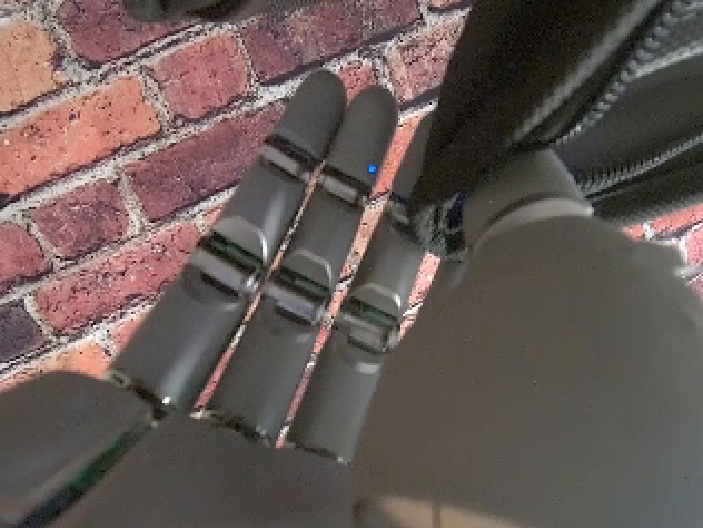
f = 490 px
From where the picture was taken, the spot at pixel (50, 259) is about 21.1 in away.
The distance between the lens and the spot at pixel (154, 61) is 20.5 in.
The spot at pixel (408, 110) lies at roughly 22.6 in from the camera.
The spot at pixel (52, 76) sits 19.9 in from the camera.
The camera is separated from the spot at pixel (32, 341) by 21.5 in.
